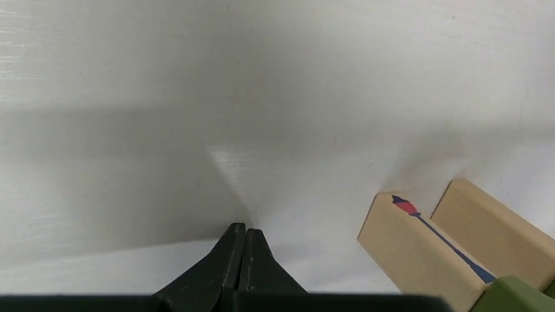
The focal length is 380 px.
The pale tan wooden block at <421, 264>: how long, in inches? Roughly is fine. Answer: 2 in
